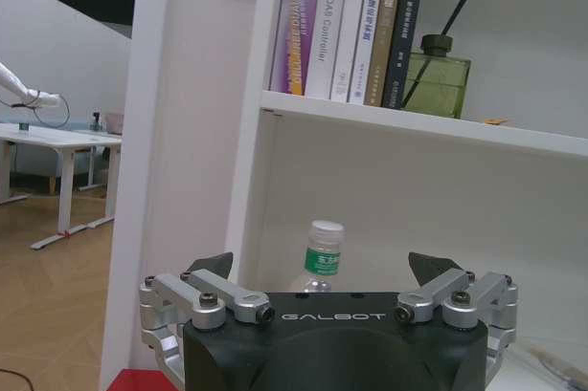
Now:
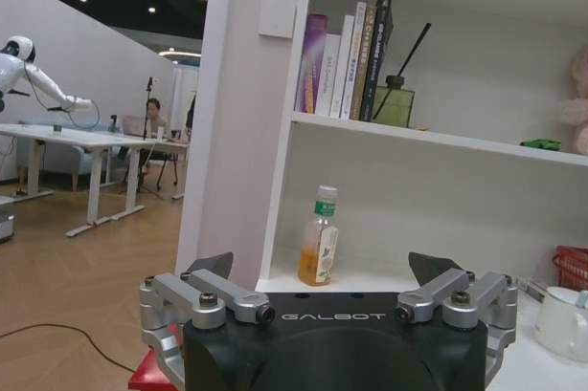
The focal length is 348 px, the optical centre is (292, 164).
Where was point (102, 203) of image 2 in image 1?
[81, 208]
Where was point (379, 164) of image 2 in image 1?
[405, 178]
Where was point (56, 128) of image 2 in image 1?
[23, 126]
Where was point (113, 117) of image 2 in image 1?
[95, 114]
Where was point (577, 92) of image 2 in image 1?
out of view
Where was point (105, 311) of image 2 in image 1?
[60, 346]
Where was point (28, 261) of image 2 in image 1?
out of view
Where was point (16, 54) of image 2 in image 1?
out of view
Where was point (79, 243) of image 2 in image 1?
[45, 257]
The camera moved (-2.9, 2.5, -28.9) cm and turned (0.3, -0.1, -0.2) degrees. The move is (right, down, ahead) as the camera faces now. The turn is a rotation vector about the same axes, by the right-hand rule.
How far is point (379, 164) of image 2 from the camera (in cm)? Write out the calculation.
In image 1: (405, 178)
Lens distortion: small
Without the rotation = (405, 178) rotated by (-0.3, 0.1, 0.2) degrees = (406, 180)
Shift in x = 406 - 379 = 27 px
Pixels from centre = 406 - 292 = 114 px
Depth = (focal length · move right - pixels from centre · move ahead) / shift = (348 · (-2.9) - 114 · (-28.9)) / 27 = (-1009.2 - (-3294.6)) / 27 = 2285.4 / 27 = 84.6 cm
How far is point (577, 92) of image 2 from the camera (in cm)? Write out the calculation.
In image 1: out of view, so can't triangulate
Depth by eye ≈ 79.8 cm
